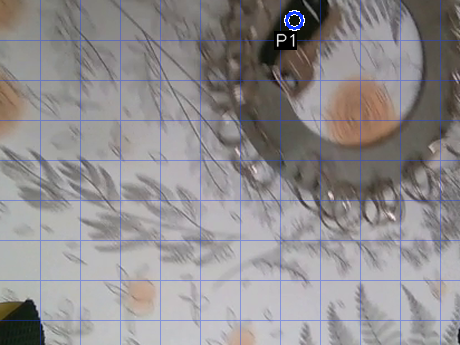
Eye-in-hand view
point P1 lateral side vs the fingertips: right
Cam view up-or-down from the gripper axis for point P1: up
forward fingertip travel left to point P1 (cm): 14.8
